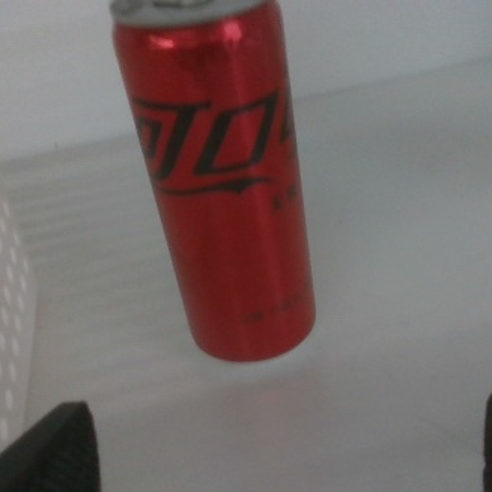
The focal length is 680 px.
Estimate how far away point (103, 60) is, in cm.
47.0
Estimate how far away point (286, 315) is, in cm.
26.8
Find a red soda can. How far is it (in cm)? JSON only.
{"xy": [199, 47], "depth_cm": 19.5}
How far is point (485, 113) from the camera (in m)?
0.464
